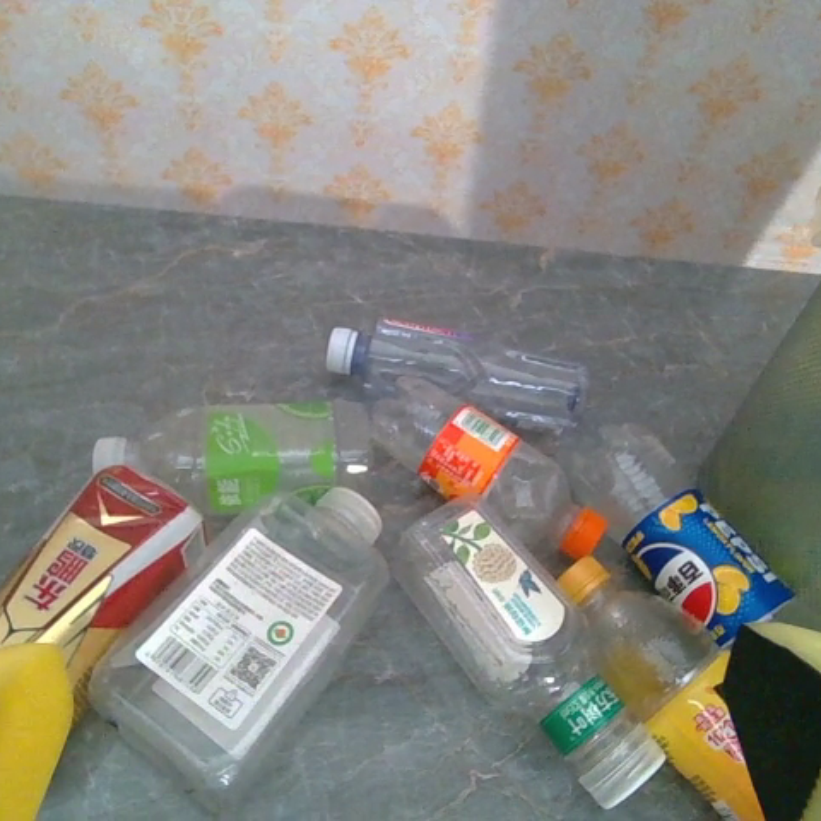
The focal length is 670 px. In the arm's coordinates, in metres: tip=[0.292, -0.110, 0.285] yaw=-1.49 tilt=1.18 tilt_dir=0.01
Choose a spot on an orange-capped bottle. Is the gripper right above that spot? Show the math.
Orange-capped bottle: at (618, 669)
Spot straight below the gripper: below the image
Gap right in the image ≈ 0.149 m
Gap up in the image ≈ 0.092 m
Image right, in the arm's axes = (cos(yaw), sin(yaw)) = (cos(-1.49), sin(-1.49)) = (0.081, -0.997)
Image up, in the arm's axes = (-sin(yaw), cos(yaw)) = (0.997, 0.081)
Move = gap right · image right + gap up · image up = 0.149 · (0.081, -0.997) + 0.092 · (0.997, 0.081) = (0.104, -0.141) m
Target = tip + move = (0.292, -0.110) + (0.104, -0.141) = (0.396, -0.251) m
Length of the move = √(0.104² + (-0.141)²) = 0.175 m
Lined up (within 0.02 m)? 0.175 ≥ 0.02, so no
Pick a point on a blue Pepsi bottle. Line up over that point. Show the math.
Blue Pepsi bottle: at (702, 563)
Spot straight below the gripper: below the image
Gap right in the image ≈ 0.202 m
Gap up in the image ≈ 0.146 m
Image right, in the arm's axes = (cos(yaw), sin(yaw)) = (cos(-1.49), sin(-1.49)) = (0.081, -0.997)
Image up, in the arm's axes = (-sin(yaw), cos(yaw)) = (0.997, 0.081)
Move = gap right · image right + gap up · image up = 0.202 · (0.081, -0.997) + 0.146 · (0.997, 0.081) = (0.162, -0.190) m
Target = tip + move = (0.292, -0.110) + (0.162, -0.190) = (0.454, -0.300) m
Length of the move = √(0.162² + (-0.190)²) = 0.250 m
Lined up already (within 0.02 m)? 0.250 ≥ 0.02, so no
